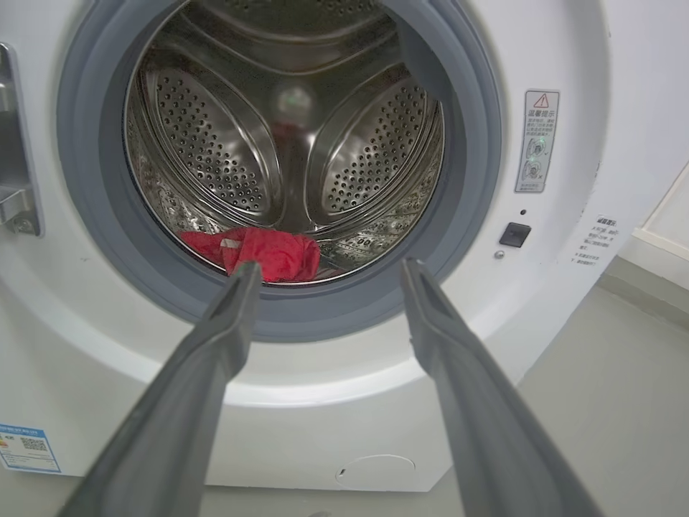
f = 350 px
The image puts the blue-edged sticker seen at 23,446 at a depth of 41.2 centimetres.
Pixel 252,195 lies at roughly 69.3 centimetres from the camera.
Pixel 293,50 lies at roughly 55.3 centimetres from the camera.
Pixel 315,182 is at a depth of 68.2 centimetres.
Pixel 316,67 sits 57.2 centimetres from the camera.
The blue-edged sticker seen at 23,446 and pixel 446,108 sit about 61.2 centimetres from each other.
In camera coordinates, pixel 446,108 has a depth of 29.1 centimetres.
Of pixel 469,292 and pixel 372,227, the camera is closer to pixel 469,292.
